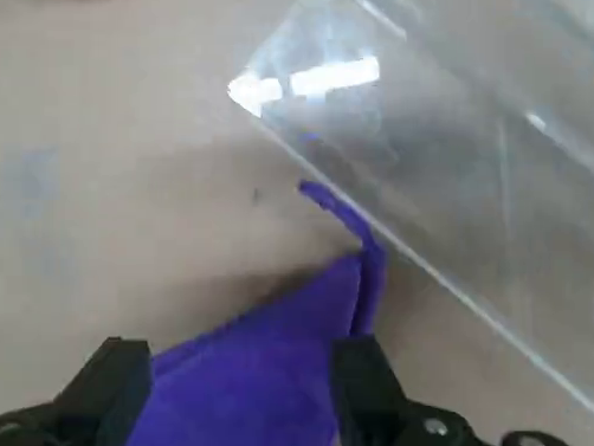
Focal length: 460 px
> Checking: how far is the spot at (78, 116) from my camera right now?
approx. 9.1 in
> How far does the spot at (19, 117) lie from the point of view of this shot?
approx. 9.1 in
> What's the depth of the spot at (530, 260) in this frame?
approx. 9.2 in
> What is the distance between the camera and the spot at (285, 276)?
approx. 9.6 in
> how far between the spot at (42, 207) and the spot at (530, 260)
approx. 10.1 in
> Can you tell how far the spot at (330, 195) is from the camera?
approx. 9.1 in
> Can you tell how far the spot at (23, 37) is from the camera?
approx. 8.7 in
